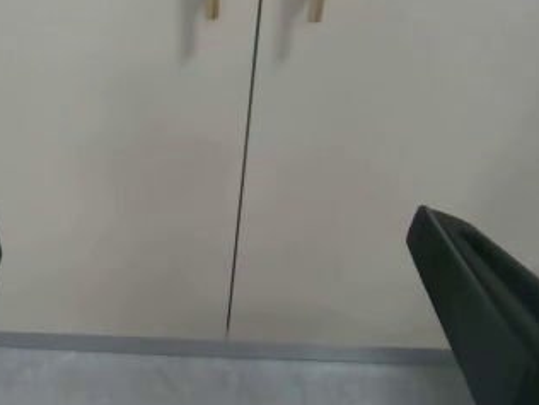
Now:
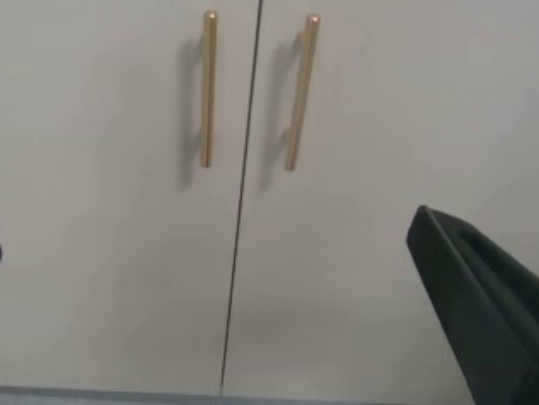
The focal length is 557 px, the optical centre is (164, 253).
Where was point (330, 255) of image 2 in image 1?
[354, 157]
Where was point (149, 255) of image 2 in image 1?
[144, 160]
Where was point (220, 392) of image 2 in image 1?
[226, 336]
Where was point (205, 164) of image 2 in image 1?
[210, 29]
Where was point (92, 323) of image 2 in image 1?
[81, 252]
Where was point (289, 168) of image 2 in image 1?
[310, 32]
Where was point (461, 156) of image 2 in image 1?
[515, 16]
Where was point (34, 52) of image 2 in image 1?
out of view
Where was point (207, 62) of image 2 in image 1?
out of view
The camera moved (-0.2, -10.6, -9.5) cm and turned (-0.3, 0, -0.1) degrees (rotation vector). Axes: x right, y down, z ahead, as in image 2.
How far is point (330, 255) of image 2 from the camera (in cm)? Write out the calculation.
Same point in image 1: (354, 157)
Lens distortion: small
With the camera's turn undone = (354, 157) rotated by (0.3, 0, 0.1) degrees = (354, 154)
Disparity in y = 154 − 255 = -101 px
Pixels from centre = 154 − 253 = -99 px
Depth = (focal length × move down − pixels from centre × move ahead) / disparity = (557 × (-10.6) − (-99) × (-9.5)) / (-101) = (-5904.2 − 940.5) / (-101) = -6844.7 / (-101) = 67.8 cm
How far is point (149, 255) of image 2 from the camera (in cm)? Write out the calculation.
Same point in image 1: (144, 160)
Lens distortion: small
With the camera's turn undone = (144, 160) rotated by (0.3, 0, 0.1) degrees = (144, 157)
Disparity in y = 157 − 255 = -98 px
Pixels from centre = 157 − 253 = -96 px
Depth = (focal length × move down − pixels from centre × move ahead) / disparity = (557 × (-10.6) − (-96) × (-9.5)) / (-98) = (-5904.2 − 912) / (-98) = -6816.2 / (-98) = 69.6 cm
